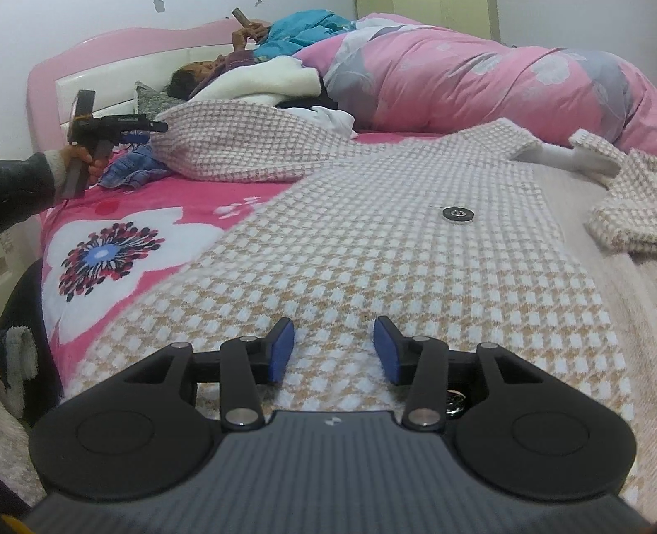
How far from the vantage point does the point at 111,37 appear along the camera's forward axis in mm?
781

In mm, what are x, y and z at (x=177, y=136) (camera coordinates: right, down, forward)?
(-251, -215, 440)

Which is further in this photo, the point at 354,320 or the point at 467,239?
the point at 467,239

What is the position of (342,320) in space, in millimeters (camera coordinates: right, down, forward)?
(6, 25, 144)

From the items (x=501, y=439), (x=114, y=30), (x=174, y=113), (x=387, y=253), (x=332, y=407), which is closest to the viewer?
(x=501, y=439)

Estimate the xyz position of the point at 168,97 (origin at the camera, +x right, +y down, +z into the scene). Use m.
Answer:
(-0.607, -0.633, 0.930)

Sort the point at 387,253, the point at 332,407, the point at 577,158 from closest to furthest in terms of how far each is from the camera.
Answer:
1. the point at 332,407
2. the point at 387,253
3. the point at 577,158

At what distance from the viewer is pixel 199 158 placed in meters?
0.443

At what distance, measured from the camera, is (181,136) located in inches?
17.29

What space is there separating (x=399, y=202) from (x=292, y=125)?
0.268 meters

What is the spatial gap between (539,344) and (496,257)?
85 millimetres

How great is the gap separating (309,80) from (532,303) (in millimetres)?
519

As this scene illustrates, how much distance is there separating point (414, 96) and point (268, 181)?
1.236ft

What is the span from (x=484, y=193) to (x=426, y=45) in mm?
493

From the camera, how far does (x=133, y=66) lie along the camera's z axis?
0.893m

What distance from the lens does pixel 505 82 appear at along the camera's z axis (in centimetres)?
47.0

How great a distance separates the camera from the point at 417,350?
95 mm

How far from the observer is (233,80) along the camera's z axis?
1.571 ft

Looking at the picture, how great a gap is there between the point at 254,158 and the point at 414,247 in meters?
0.333

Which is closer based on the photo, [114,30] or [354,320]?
[354,320]

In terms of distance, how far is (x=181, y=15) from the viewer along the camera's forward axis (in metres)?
0.994

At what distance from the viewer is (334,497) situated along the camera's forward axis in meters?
0.038

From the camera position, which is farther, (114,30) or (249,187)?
(114,30)
